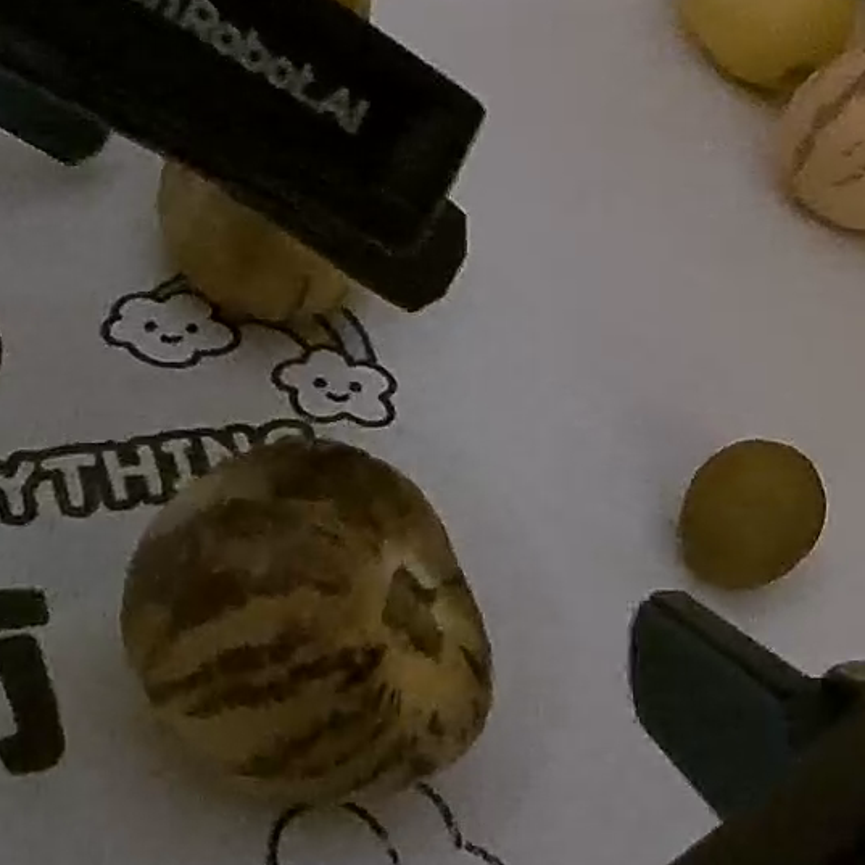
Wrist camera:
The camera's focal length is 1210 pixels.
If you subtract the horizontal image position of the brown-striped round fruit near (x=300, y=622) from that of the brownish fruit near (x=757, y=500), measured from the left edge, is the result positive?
Yes.
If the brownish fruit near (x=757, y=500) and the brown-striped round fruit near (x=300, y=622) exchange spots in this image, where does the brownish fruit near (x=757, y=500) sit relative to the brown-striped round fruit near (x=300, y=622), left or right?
Left.
